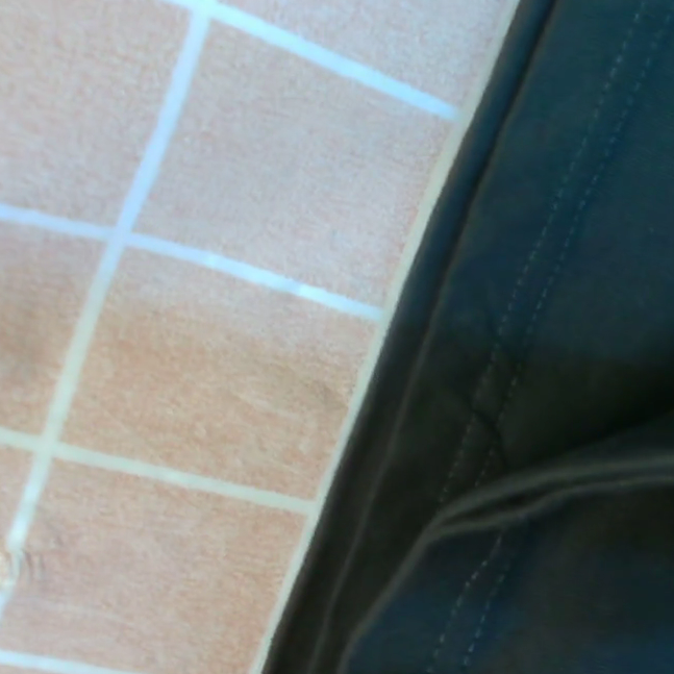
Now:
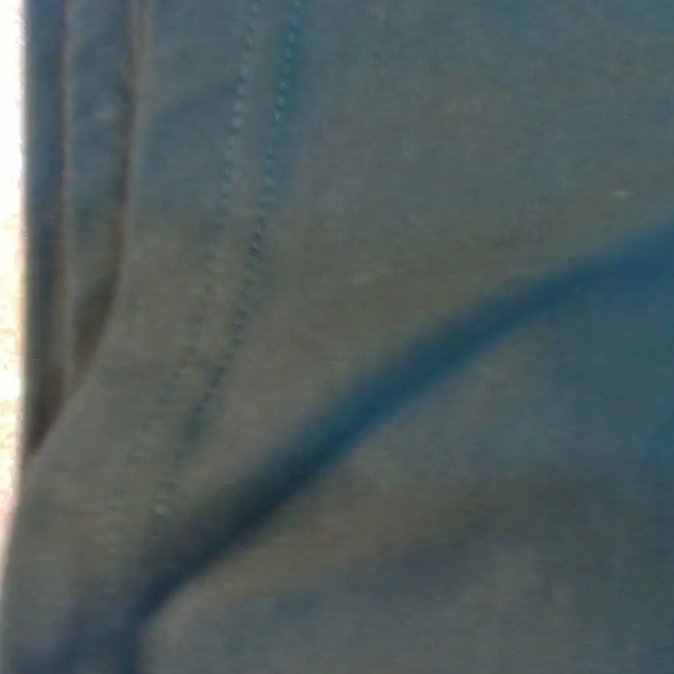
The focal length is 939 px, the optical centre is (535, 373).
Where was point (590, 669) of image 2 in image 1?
out of view
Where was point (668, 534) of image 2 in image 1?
out of view
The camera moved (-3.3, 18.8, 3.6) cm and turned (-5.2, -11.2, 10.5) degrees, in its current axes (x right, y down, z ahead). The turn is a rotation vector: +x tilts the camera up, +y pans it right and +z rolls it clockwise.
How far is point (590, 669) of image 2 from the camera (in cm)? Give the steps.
Match in image 1: out of view, so can't triangulate
Depth by eye ≈ 18.8 cm
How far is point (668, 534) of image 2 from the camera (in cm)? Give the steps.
Match in image 1: out of view, so can't triangulate
Depth by eye ≈ 18.6 cm
